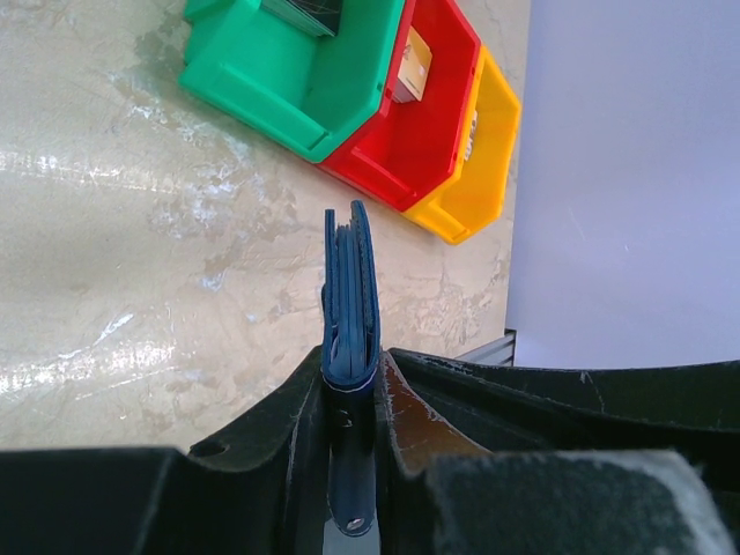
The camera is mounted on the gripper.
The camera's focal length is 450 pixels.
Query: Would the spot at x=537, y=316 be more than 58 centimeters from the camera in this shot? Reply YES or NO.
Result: YES
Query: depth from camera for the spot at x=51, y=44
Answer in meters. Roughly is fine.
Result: 0.24 meters
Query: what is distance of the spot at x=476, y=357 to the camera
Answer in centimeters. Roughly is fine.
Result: 70 centimeters
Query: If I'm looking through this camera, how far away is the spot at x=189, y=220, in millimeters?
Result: 311 millimeters
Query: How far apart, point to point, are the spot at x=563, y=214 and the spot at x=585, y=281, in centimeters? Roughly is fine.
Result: 11 centimeters
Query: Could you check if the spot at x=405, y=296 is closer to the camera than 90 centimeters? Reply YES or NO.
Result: YES
